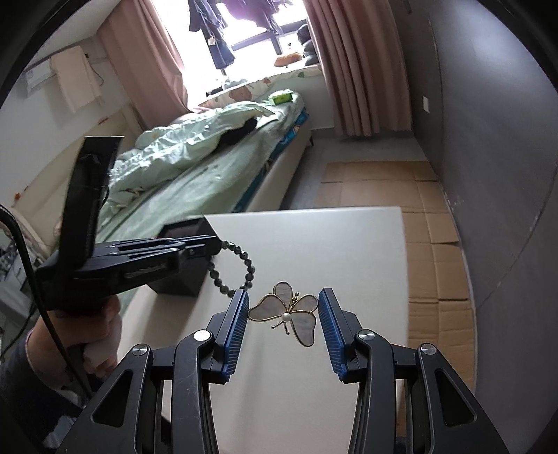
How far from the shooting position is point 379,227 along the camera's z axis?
275mm

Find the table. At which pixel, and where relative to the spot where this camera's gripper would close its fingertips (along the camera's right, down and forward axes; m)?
(314,238), offset (0.046, -0.039, 0.176)

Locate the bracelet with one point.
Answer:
(241, 269)

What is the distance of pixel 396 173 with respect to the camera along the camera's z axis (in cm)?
106.8

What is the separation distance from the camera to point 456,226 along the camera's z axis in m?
0.693

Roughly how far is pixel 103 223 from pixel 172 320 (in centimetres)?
84.7

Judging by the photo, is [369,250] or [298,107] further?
[298,107]

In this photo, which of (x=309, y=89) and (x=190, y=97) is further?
(x=190, y=97)

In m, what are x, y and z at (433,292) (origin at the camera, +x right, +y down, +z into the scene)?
(0.509, 0.177, 0.573)

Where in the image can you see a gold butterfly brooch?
(291, 312)

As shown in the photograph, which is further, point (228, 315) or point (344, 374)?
point (228, 315)

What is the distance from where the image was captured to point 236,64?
198.4cm

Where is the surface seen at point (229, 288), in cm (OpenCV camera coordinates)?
(-7.3, 6.8, 29.2)

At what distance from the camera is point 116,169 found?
1.061m

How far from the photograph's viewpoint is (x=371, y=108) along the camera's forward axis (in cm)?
122.7

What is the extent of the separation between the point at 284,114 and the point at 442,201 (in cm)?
93.9

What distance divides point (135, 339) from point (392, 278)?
38.7 centimetres

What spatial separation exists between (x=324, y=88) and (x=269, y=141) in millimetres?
935

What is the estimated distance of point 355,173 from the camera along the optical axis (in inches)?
46.26

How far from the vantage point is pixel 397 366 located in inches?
2.49
